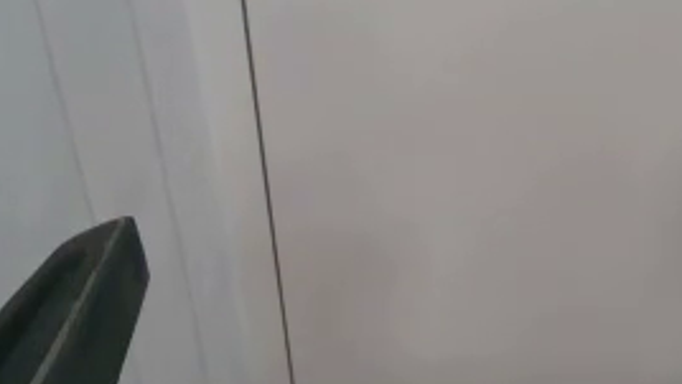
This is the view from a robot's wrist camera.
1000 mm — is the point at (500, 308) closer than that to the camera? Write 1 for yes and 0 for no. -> 1
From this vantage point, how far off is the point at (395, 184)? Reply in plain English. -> I'd say 659 mm.
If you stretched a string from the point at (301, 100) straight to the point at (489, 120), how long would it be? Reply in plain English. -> ~141 mm
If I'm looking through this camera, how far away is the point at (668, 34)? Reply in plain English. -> Close to 590 mm.
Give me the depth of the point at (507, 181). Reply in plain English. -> I'd say 653 mm.
